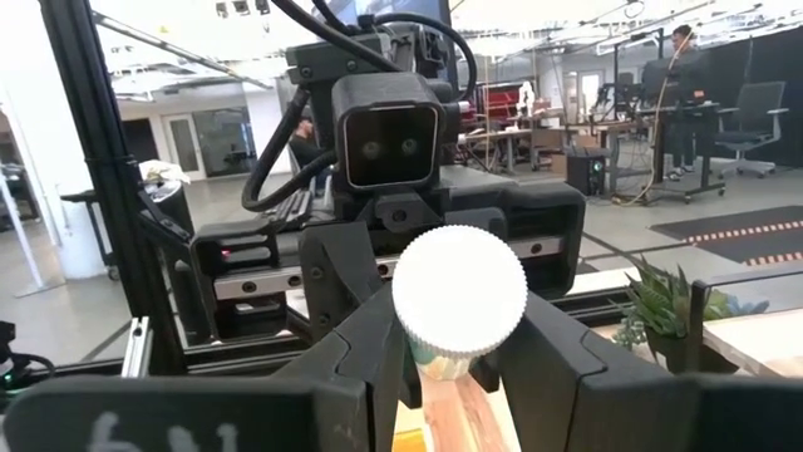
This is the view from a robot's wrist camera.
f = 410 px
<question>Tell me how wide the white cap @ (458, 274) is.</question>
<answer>27 millimeters</answer>
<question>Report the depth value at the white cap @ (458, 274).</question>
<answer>84 millimeters</answer>
